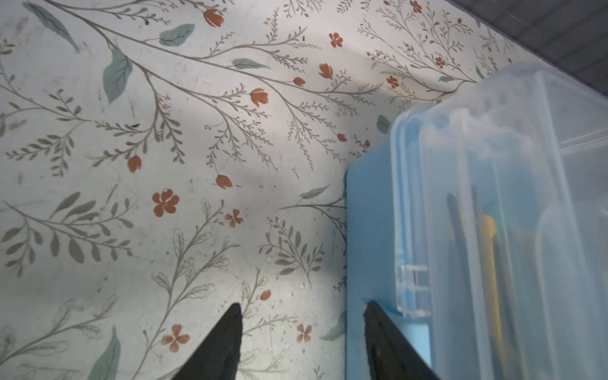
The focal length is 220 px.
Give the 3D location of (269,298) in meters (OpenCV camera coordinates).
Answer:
(-0.025, 0.072, 0.156)

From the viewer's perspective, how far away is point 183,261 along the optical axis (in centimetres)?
14.3

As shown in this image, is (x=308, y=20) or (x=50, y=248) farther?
(x=308, y=20)

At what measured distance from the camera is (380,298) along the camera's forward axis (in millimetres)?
131

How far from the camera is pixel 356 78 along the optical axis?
225 mm

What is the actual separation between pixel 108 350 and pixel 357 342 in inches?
5.95

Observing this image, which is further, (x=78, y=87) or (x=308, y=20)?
(x=308, y=20)

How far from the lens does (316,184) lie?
0.610 ft

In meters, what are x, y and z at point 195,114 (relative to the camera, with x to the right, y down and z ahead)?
(-0.082, -0.053, 0.164)

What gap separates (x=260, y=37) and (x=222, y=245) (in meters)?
0.171

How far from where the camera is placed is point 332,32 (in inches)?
8.91

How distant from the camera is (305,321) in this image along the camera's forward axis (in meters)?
0.160

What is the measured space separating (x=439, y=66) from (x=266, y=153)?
0.825 feet

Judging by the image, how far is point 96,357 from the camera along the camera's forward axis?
12.0 cm

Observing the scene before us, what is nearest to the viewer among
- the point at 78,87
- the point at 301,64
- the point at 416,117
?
the point at 416,117

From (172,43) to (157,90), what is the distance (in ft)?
0.132

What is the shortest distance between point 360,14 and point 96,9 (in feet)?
0.782

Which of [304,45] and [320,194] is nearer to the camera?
[320,194]

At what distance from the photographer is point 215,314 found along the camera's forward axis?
14.3 centimetres

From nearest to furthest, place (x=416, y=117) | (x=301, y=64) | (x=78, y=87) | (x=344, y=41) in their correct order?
1. (x=416, y=117)
2. (x=78, y=87)
3. (x=301, y=64)
4. (x=344, y=41)

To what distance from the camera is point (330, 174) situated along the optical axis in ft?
0.631

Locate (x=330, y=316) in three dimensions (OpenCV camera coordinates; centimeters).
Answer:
(2.0, 9.1, 16.7)

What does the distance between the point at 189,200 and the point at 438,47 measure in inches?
13.14
